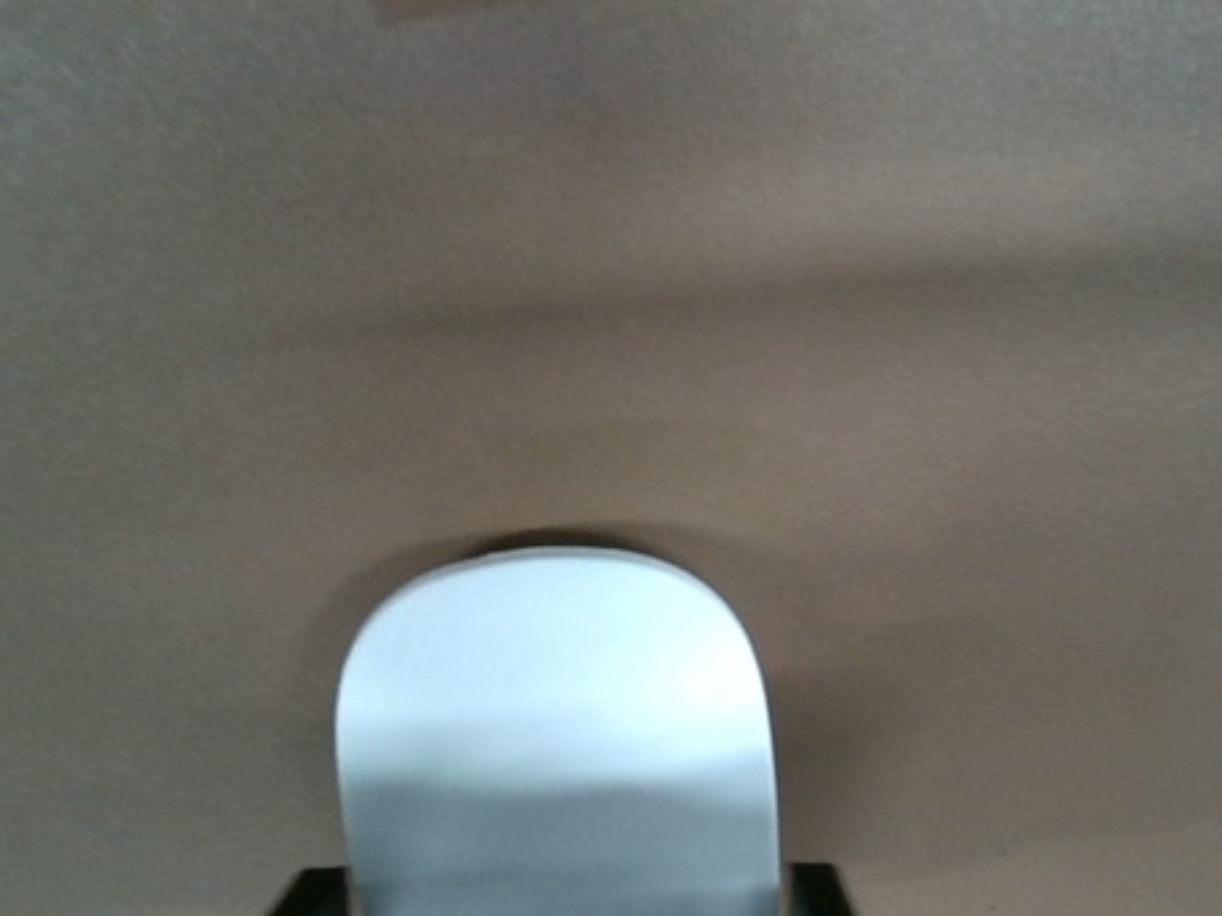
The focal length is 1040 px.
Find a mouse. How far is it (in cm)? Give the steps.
Position in the image: (555, 730)
Opposite edges: (349, 848), (777, 813)
Span in the image = sqrt((777 - 349)^2 + (848 - 813)^2) = 429 px
Real span ≈ 6.1 cm
Distance from the camera = focal length * real span / span in the image = 1040 * 6.1 / 429 = 14.8 cm
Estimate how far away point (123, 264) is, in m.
0.119
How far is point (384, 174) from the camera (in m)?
0.116
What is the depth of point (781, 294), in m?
0.125
